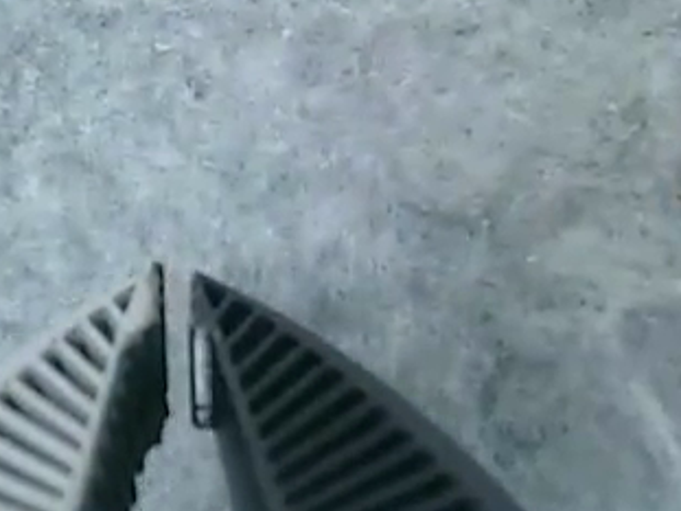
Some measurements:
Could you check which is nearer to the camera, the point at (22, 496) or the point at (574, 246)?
The point at (22, 496).
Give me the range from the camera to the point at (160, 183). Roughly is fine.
20 centimeters.
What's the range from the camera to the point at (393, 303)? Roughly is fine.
20 centimeters.
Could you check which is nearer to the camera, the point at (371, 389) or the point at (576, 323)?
The point at (371, 389).
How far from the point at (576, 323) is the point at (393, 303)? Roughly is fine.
4 centimeters.
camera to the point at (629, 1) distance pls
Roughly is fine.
23 centimeters.
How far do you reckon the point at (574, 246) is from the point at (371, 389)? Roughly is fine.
11 centimeters.
